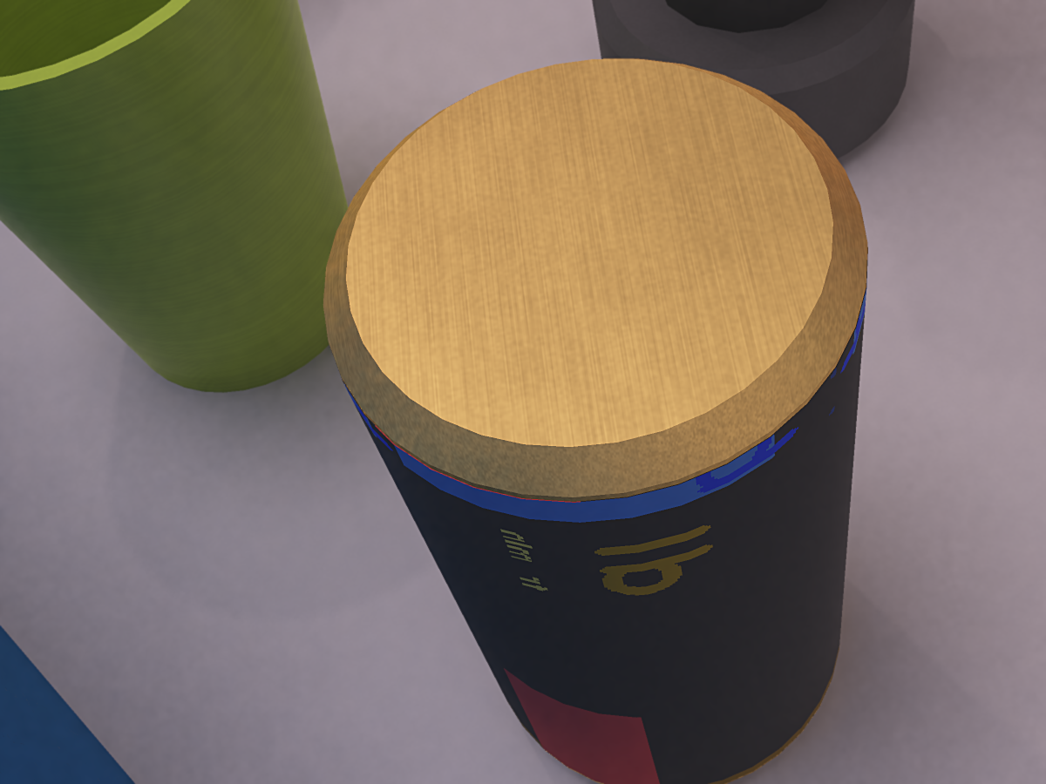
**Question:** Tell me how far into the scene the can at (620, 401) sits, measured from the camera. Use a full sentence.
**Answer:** Relative to the camera, the can at (620, 401) sits at a depth of 15 cm.

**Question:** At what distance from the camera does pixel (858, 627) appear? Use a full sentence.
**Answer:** The estimated depth of pixel (858, 627) from the camera is 26 cm.

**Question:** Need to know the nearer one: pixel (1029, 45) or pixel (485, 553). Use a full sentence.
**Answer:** Measured from the camera, the closer of pixel (1029, 45) and pixel (485, 553) is pixel (485, 553).

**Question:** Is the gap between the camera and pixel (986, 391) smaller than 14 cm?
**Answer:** Nope.

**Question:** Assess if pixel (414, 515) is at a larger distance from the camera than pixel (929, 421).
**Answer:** Nope.

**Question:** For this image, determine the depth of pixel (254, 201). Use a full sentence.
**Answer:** Pixel (254, 201) appears at a camera distance of 26 cm.

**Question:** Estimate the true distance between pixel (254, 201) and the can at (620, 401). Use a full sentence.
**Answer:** Pixel (254, 201) and the can at (620, 401) sit about 13 cm from each other.

